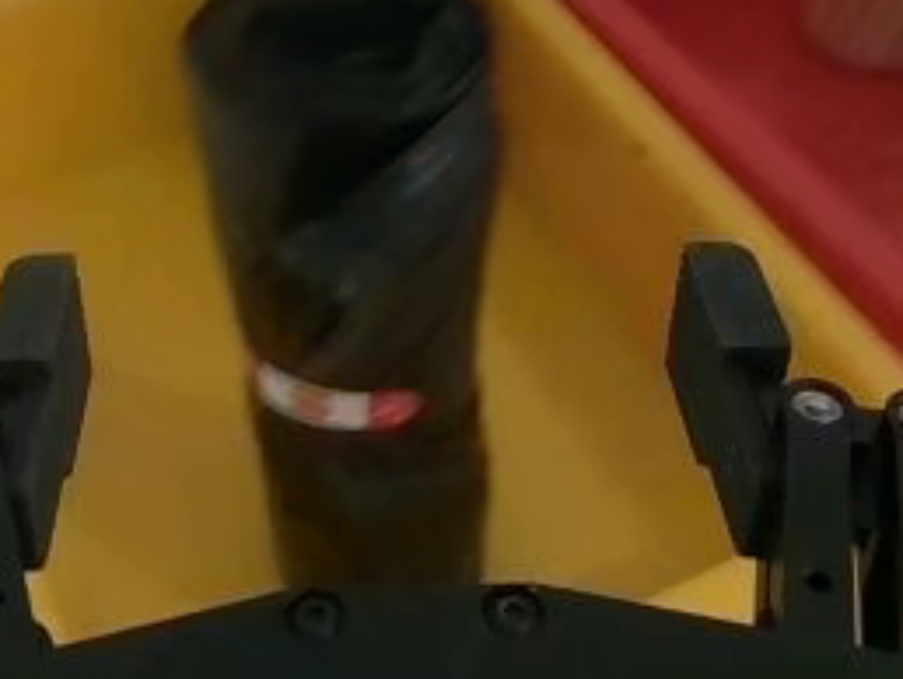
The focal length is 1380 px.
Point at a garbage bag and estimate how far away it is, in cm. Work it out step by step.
Pixel: (351, 183)
Endpoints: (233, 285), (484, 260)
Span in pixels = √((484 − 233)² + (285 − 260)²) = 252 px
True span ≈ 4.1 cm
Depth = focal length × true span / span in pixels = 1380 × 4.1 / 252 = 22.5 cm
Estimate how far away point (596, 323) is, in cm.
37.5
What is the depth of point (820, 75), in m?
0.447
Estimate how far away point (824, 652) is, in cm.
11.2
